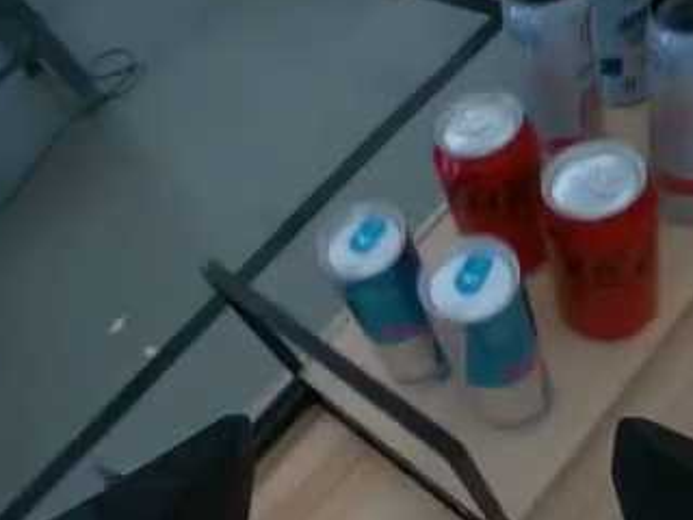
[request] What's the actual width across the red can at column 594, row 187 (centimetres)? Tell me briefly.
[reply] About 5.7 centimeters.
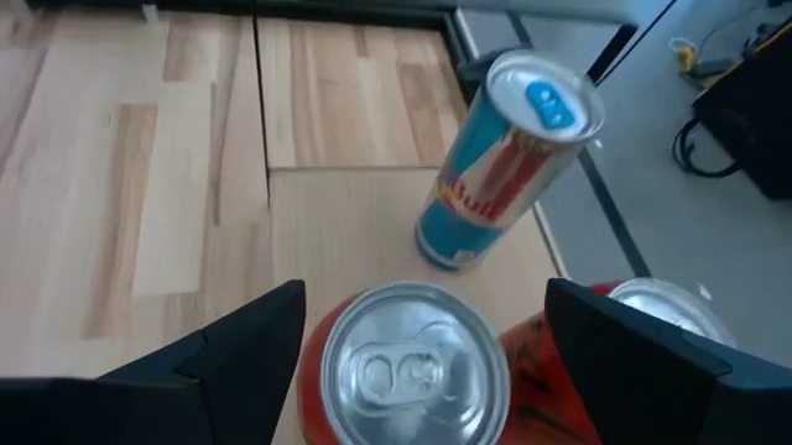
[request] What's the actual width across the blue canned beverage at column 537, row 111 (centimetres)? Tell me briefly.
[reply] About 4.7 centimeters.
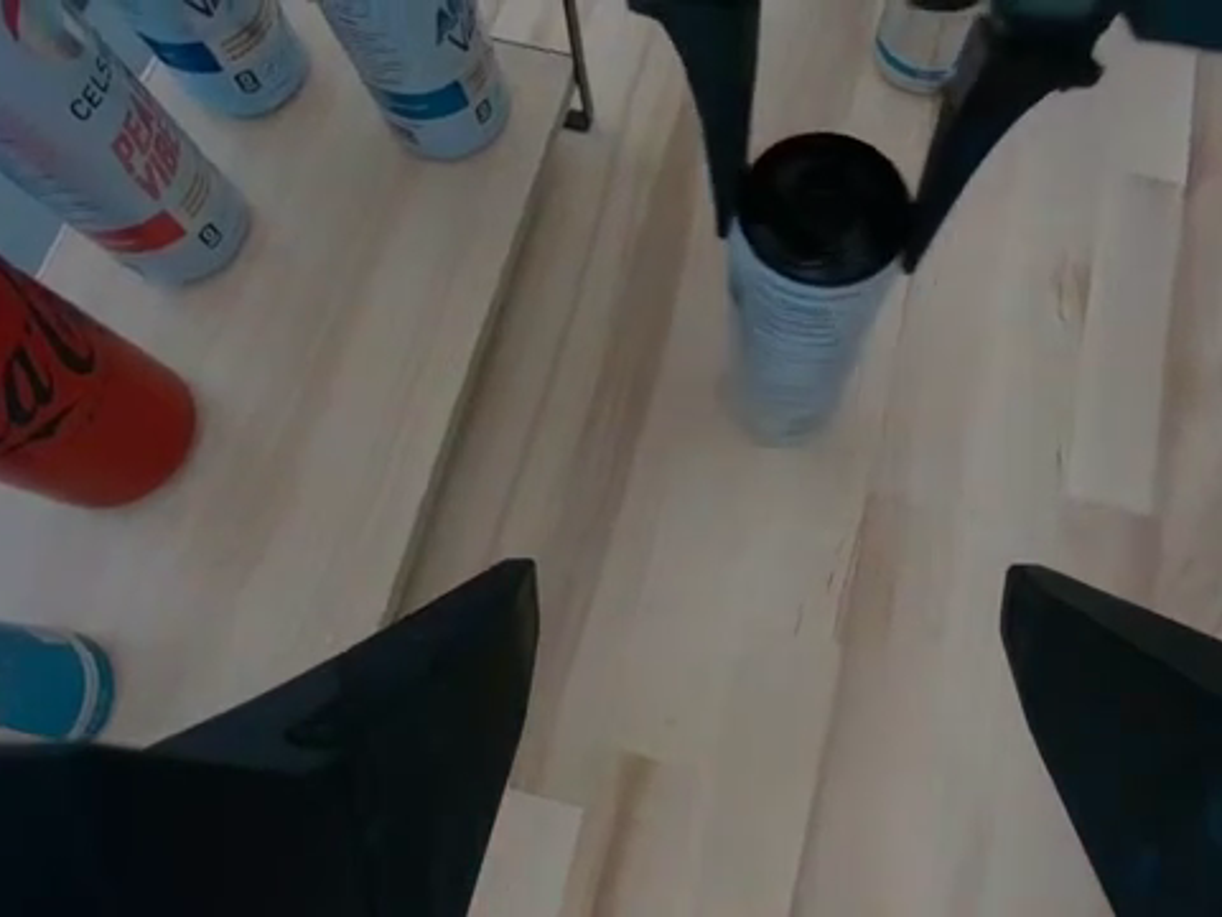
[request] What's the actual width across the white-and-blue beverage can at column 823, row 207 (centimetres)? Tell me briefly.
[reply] About 5.0 centimeters.
